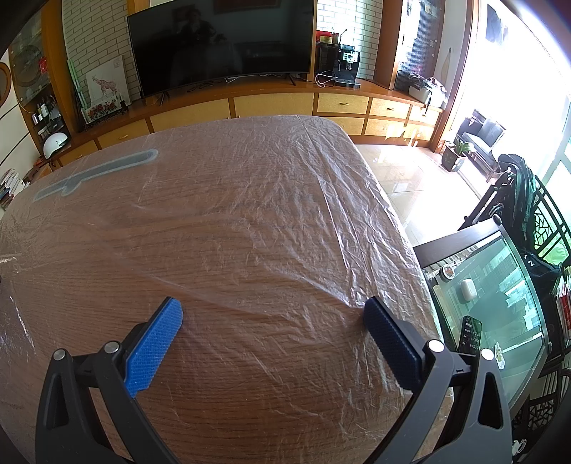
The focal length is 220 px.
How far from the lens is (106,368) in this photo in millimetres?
49

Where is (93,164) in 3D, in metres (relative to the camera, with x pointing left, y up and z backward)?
(0.255, 0.109, -0.215)

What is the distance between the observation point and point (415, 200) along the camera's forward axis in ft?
4.31

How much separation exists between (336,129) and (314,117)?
39mm

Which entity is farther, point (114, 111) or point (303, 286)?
point (114, 111)

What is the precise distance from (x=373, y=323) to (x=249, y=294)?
69 mm

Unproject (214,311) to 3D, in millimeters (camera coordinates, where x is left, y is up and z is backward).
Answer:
(34, -38, -115)

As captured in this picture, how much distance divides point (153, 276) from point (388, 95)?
1903 mm

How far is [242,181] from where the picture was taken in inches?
6.93

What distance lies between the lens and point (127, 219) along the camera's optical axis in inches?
6.09

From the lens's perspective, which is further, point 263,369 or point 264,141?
point 264,141

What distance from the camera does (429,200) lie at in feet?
4.34

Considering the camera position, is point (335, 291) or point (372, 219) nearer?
point (335, 291)

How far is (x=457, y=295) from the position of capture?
374 mm

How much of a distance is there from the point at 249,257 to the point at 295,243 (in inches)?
1.19

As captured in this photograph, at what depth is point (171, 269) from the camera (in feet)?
0.42

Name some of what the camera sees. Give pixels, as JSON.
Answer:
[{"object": "glass-topped stand", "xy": [493, 300]}]

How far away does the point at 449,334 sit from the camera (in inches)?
12.86
